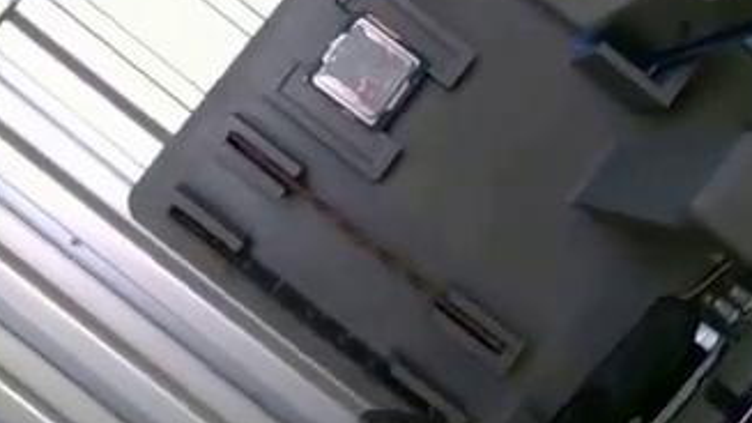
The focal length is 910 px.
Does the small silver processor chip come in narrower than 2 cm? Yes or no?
No.
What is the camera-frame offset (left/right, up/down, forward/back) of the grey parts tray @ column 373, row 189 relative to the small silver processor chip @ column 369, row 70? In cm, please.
0.2 cm to the right, 4.7 cm down, 1.2 cm forward.
